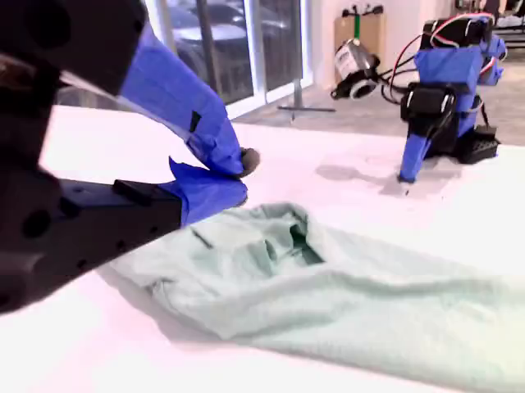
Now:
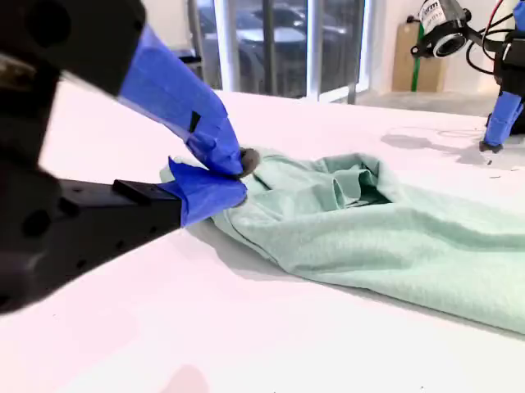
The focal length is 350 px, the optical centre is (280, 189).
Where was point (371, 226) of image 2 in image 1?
[297, 290]
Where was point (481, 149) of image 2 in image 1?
[399, 181]
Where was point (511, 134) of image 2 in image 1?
[426, 159]
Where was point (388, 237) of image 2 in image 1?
[313, 298]
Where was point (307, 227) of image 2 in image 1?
[240, 299]
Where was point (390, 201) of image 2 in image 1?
[315, 254]
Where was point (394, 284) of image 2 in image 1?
[319, 344]
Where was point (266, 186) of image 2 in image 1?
[206, 243]
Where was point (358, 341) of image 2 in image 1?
out of view
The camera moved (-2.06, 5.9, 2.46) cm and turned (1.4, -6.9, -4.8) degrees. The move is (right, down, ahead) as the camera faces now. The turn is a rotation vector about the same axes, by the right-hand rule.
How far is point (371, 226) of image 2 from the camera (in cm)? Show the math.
In image 1: (297, 290)
Lens distortion: too large to triangulate
Depth by eye ≈ 21.2 cm
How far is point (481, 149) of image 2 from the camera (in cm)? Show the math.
In image 1: (399, 181)
Lens distortion: small
With the camera's turn undone = (399, 181) rotated by (-1.4, 6.9, 4.8) degrees = (448, 202)
Shift in y = 202 - 149 = 53 px
Pixels from centre = 202 - 189 = 13 px
Depth = (focal length * move down - pixels from centre * move ahead) / shift = (350 * 5.9 - 13 * 2.46) / 53 = (2065 - 31.98) / 53 = 2033.02 / 53 = 38.4 cm
